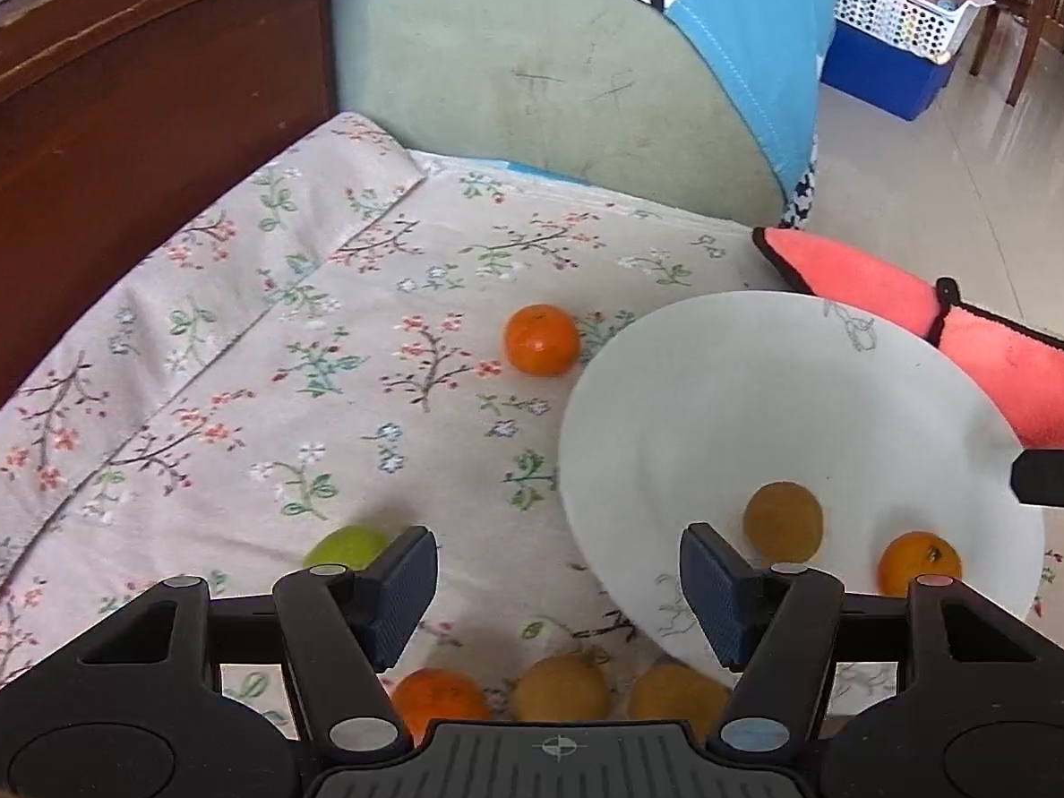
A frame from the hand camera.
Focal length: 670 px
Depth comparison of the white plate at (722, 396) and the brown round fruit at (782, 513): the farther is the white plate.
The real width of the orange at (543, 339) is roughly 3.2 centimetres.
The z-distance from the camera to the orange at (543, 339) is 27.9 centimetres.
